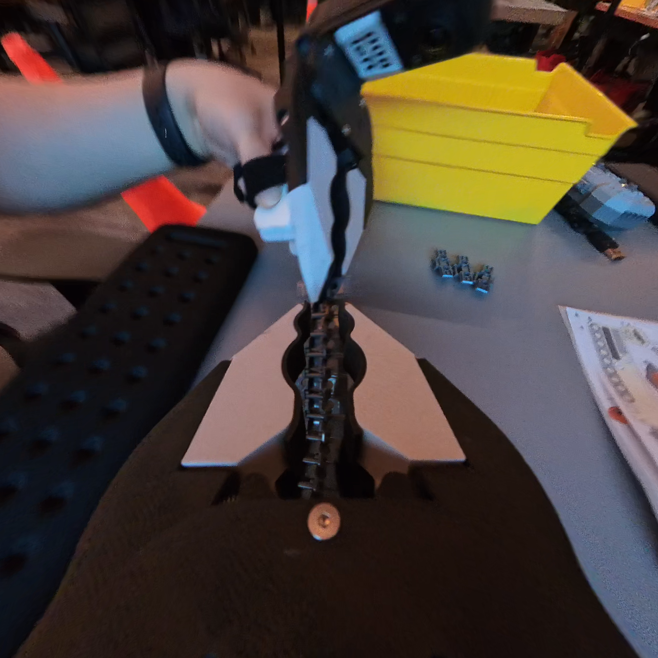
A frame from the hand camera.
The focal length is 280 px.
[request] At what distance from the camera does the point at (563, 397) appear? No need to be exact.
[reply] About 19 centimetres.
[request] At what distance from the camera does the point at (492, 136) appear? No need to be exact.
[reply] About 25 centimetres.
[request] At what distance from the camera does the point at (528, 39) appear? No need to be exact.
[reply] About 110 centimetres.
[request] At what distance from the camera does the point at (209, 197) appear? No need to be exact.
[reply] About 161 centimetres.
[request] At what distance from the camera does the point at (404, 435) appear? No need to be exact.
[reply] About 7 centimetres.
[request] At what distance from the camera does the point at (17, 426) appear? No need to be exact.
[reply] About 15 centimetres.
